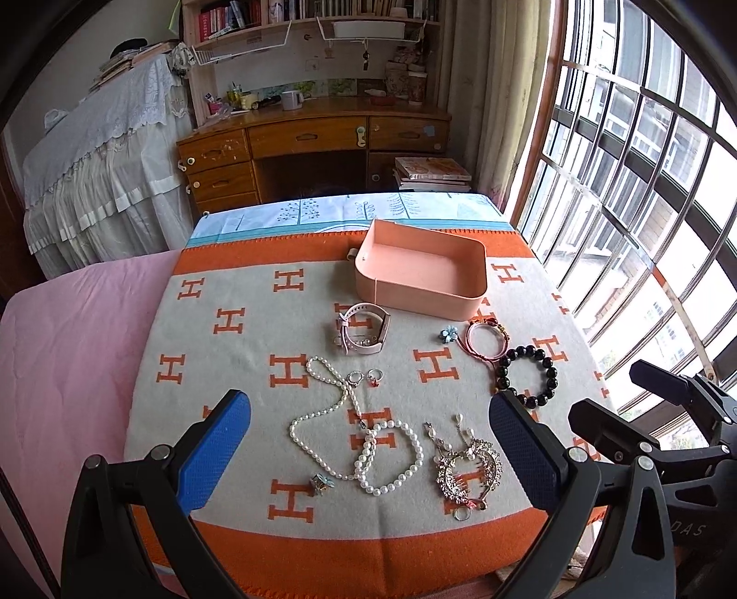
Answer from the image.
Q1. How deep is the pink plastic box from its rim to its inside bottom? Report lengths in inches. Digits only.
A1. 1.7

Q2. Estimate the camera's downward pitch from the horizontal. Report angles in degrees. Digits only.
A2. 49

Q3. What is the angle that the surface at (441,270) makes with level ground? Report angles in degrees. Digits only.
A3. 2

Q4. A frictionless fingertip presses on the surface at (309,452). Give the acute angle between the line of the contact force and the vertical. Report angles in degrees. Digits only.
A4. 0

